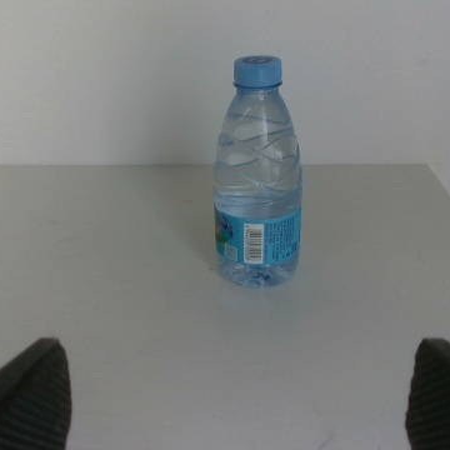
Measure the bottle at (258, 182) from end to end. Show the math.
Physical size ≈ 15.9 cm
Edge pixels: (258, 56), (258, 286)
Apparent size = 286 − 56 = 230 px
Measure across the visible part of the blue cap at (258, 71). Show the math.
Physical size ≈ 2.9 cm
Edge pixels: (234, 71), (280, 71)
Apparent size = 280 − 234 = 46 px
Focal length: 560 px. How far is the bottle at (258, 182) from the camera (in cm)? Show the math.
Distance from the camera = focal length × physical size / apparent size = 560 × 15.9 / 230 = 38.7 cm
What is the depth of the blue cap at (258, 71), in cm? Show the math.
Distance from the camera = focal length × physical size / apparent size = 560 × 2.9 / 46 = 35.3 cm
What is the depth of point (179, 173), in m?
0.63
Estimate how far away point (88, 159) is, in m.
0.64
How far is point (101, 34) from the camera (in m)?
0.57
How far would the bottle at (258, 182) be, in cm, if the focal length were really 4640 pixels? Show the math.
Distance from the camera = focal length × physical size / apparent size = 4640 × 15.9 / 230 = 320.8 cm
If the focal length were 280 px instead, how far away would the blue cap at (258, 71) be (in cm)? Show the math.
Distance from the camera = focal length × physical size / apparent size = 280 × 2.9 / 46 = 17.7 cm
